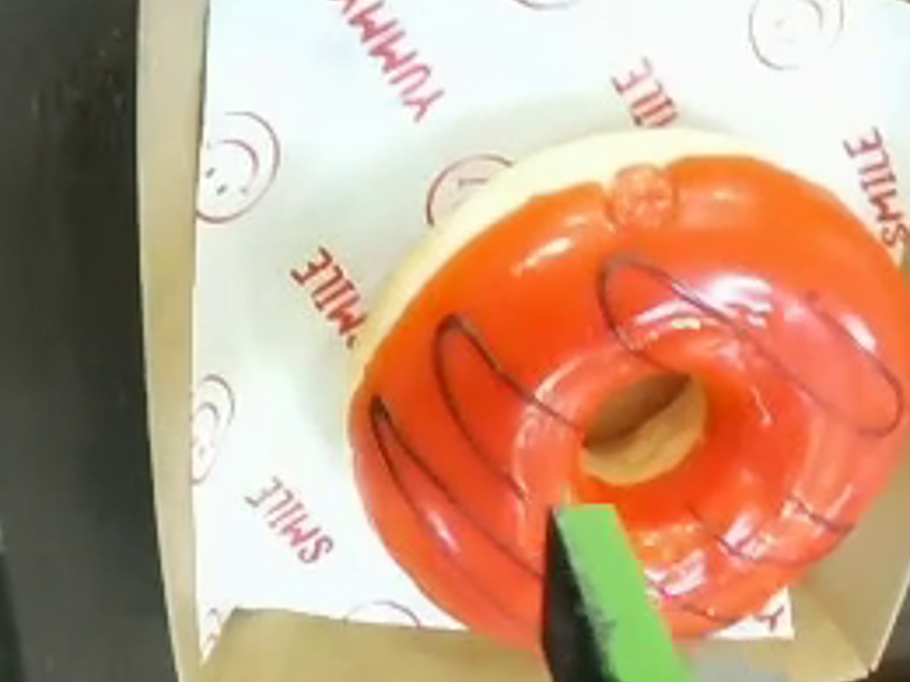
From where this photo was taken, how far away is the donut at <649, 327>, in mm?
~174 mm

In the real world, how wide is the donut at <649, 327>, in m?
~0.085 m

